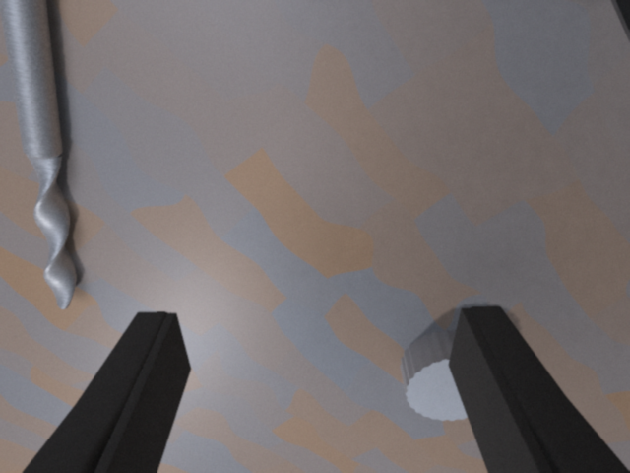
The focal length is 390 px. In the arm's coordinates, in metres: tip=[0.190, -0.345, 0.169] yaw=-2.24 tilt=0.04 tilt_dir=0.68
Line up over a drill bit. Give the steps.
Drill bit: pixel (40, 131)
Going straight down, the gripper lands at: (323, 203)
Offset right in the image ≈ -0.095 m
Offset up in the image ≈ 0.032 m
Image right, in the arm's axes = (cos(yaw), sin(yaw)) = (cos(-2.24), sin(-2.24)) = (-0.620, -0.784)
Image up, in the arm's axes = (-sin(yaw), cos(yaw)) = (0.784, -0.620)
Move = offset right * image right + offset up * image up = -0.095 * (-0.620, -0.784) + 0.032 * (0.784, -0.620) = (0.084, 0.055) m
New position = tip + move = (0.190, -0.345) + (0.084, 0.055) = (0.274, -0.290) m
Length of the move = sqrt(0.084^2 + 0.055^2) = 0.100 m
Lined up before moving (within 0.02 m)? 0.100 >= 0.02, so no
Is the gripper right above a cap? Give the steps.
Cap: pixel (431, 377)
Going straight down, the gripper lands at: (323, 203)
Offset right in the image ≈ 0.049 m
Offset up in the image ≈ -0.081 m
Image right, in the arm's axes = (cos(yaw), sin(yaw)) = (cos(-2.24), sin(-2.24)) = (-0.620, -0.784)
Image up, in the arm's axes = (-sin(yaw), cos(yaw)) = (0.784, -0.620)
Move = offset right * image right + offset up * image up = 0.049 * (-0.620, -0.784) + (-0.081) * (0.784, -0.620) = (-0.094, 0.012) m
New position = tip + move = (0.190, -0.345) + (-0.094, 0.012) = (0.096, -0.333) m
Length of the move = sqrt((-0.094)^2 + 0.012^2) = 0.095 m
Lined up (within 0.02 m)? 0.095 >= 0.02, so no
